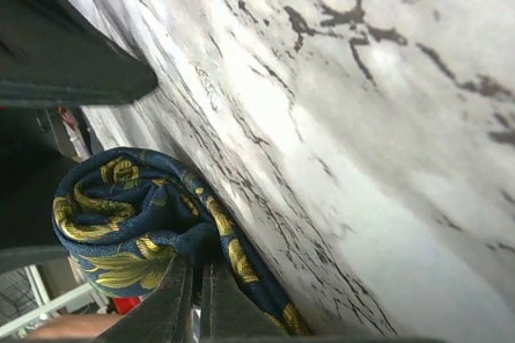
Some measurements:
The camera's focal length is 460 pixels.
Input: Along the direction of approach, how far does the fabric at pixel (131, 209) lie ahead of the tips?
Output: 1 cm
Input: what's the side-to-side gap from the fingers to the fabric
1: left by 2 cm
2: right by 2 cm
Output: 1
